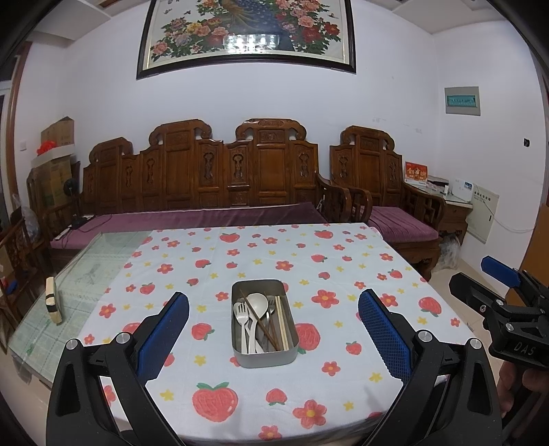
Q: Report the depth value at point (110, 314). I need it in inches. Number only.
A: 15.8
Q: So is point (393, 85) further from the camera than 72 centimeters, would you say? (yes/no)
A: yes
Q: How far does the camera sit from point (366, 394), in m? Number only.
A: 0.269
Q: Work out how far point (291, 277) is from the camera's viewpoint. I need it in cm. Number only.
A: 60.0
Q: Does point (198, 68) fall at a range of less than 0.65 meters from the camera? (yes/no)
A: no
